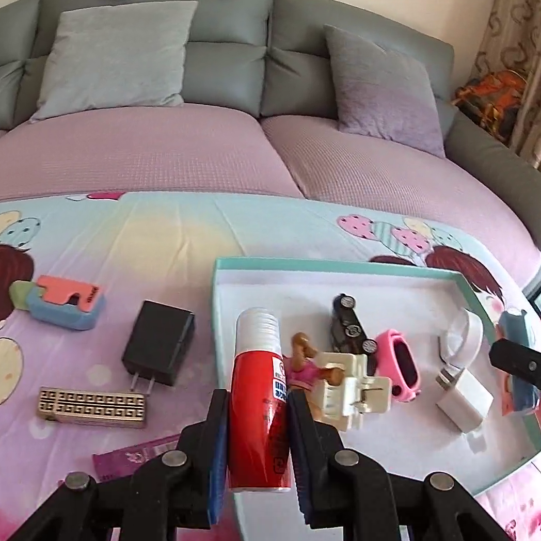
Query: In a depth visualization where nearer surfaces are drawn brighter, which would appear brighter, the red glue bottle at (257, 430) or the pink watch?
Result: The red glue bottle
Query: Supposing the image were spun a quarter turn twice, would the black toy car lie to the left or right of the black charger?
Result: Left
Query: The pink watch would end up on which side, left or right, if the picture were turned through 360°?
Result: Right
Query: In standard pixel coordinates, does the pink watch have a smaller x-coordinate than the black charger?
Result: No
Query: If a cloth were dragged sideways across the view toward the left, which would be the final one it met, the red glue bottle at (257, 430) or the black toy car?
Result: The red glue bottle
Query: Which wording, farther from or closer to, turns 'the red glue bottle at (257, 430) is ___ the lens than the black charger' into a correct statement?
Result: Closer to
